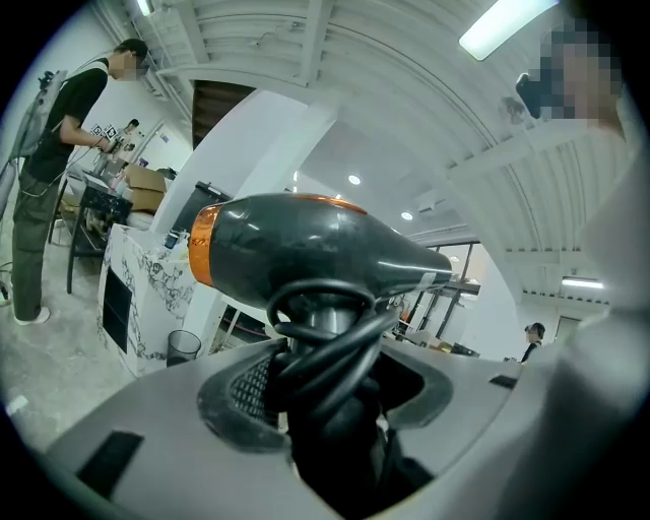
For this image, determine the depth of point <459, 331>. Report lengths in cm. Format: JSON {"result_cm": 398.0}
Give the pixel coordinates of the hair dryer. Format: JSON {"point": [315, 244]}
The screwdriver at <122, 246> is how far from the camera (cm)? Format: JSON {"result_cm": null}
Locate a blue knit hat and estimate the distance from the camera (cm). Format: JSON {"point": null, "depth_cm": null}
